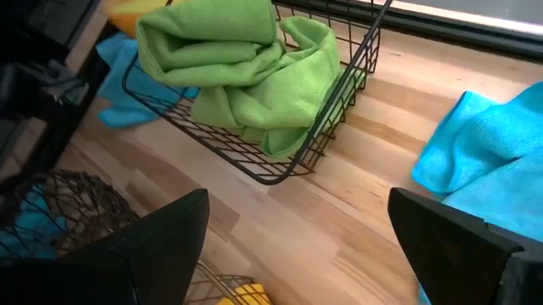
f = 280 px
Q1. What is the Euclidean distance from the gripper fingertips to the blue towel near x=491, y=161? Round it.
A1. Looks like 0.26m.

